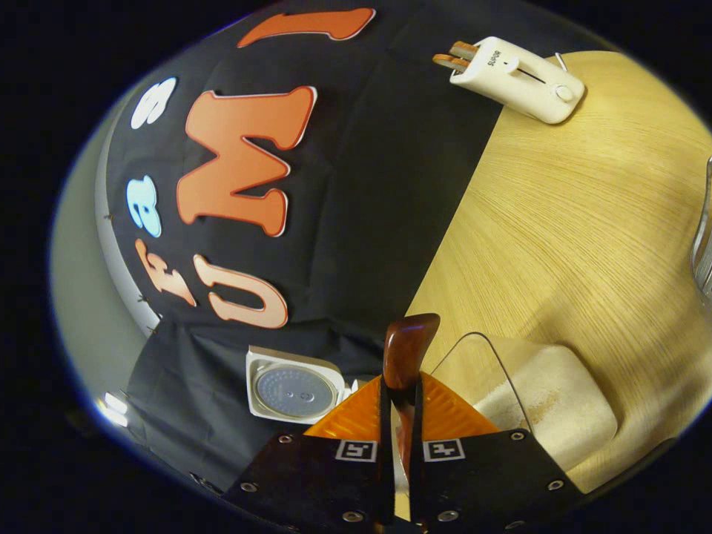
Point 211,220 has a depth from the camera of 0.516 m.
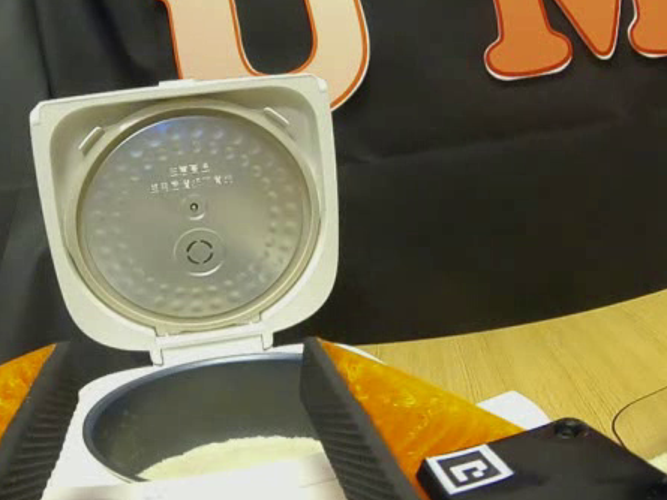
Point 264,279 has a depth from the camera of 0.410 m.
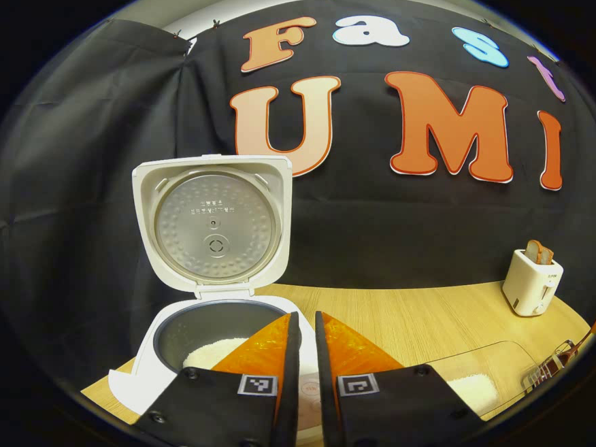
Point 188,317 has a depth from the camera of 0.288 m.
